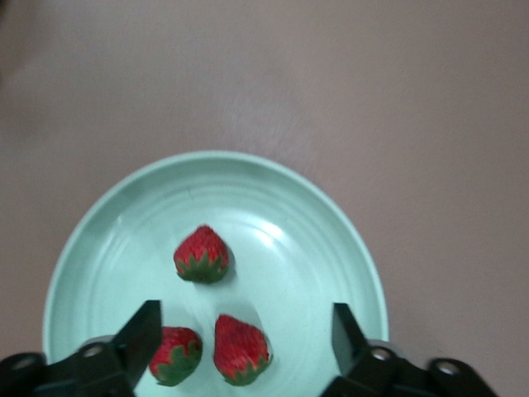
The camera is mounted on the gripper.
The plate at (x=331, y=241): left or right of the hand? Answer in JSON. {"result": "right"}
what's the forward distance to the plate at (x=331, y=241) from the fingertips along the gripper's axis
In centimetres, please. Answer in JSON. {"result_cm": 3.1}
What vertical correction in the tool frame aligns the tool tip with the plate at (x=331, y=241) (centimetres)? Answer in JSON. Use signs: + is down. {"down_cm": -3.6}
